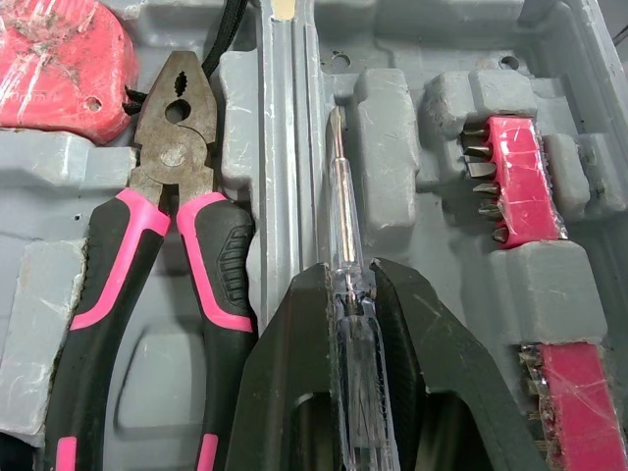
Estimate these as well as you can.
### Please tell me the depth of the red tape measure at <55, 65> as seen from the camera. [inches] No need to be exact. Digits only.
5

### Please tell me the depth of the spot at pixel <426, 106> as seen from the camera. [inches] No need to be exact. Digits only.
6

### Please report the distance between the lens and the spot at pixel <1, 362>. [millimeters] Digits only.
108

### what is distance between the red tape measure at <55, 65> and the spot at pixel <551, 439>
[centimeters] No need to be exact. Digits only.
20

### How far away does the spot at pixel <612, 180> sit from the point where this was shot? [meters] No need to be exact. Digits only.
0.13

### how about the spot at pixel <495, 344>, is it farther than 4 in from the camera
Yes

